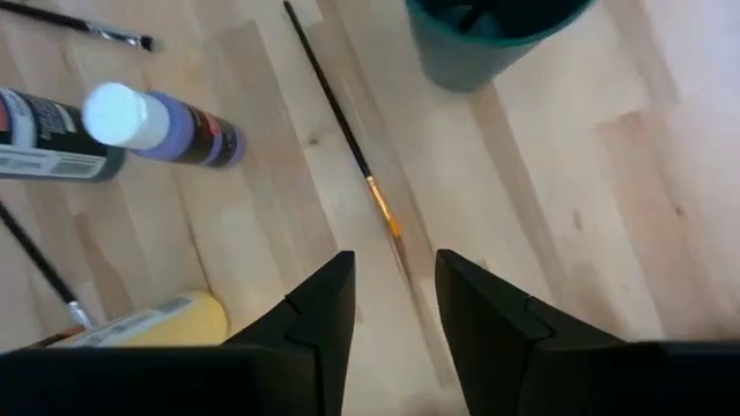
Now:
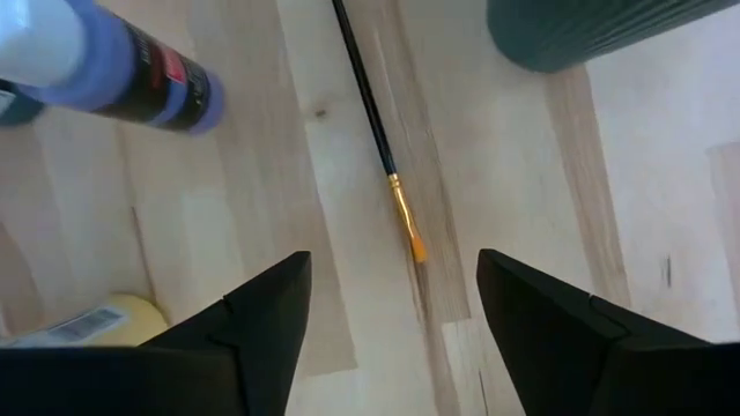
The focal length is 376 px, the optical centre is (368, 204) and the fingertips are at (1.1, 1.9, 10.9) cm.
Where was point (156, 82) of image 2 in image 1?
[206, 137]
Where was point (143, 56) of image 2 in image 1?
[197, 122]
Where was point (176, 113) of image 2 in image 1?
[217, 155]
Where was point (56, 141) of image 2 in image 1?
[131, 184]
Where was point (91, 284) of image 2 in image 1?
[164, 286]
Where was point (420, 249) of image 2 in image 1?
[395, 226]
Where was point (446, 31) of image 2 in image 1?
[393, 72]
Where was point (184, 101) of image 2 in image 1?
[221, 146]
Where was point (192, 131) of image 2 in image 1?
[227, 165]
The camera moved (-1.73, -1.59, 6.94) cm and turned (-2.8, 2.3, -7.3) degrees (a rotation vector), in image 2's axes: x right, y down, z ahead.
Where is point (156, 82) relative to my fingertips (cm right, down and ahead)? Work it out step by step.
In image 1: (206, 137)
Lens distortion: small
Without the rotation = (206, 137) rotated by (2.8, -2.3, 7.3) degrees = (197, 95)
Disparity in x = 197 - 156 = 41 px
Pixels from centre = 197 - 368 = -171 px
Depth = (focal length · move right - pixels from centre · move ahead) / disparity = (376 · (-1.73) - (-171) · 6.94) / 41 = (-650.48 - (-1186.74)) / 41 = 536.26 / 41 = 13.1 cm
Right of the camera = (x - centre x) · depth / focal length = (156 - 368) · 13.1 / 376 = -7.4 cm
Down from the camera = (y - centre y) · depth / focal length = (82 - 204) · 13.1 / 376 = -4.3 cm
Offset = (right, down, depth) - fingertips = (-7.4, -4.3, 13.1) - (1.1, 1.9, 10.9) = (-8.5, -6.2, 2.2) cm
Between the fingers? no
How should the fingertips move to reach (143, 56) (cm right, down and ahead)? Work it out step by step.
In image 1: (197, 122)
Lens distortion: small
Without the rotation = (197, 122) rotated by (2.8, -2.3, 7.3) degrees = (189, 78)
Disparity in x = 189 - 143 = 46 px
Pixels from centre = 189 - 368 = -179 px
Depth = (focal length · move right - pixels from centre · move ahead) / disparity = (376 · (-1.73) - (-179) · 6.94) / 46 = (-650.48 - (-1242.26)) / 46 = 591.78 / 46 = 12.9 cm
Right of the camera = (x - centre x) · depth / focal length = (143 - 368) · 12.9 / 376 = -7.7 cm
Down from the camera = (y - centre y) · depth / focal length = (56 - 204) · 12.9 / 376 = -5.1 cm
Offset = (right, down, depth) - fingertips = (-7.7, -5.1, 12.9) - (1.1, 1.9, 10.9) = (-8.8, -7.0, 2.0) cm
Between the fingers? no
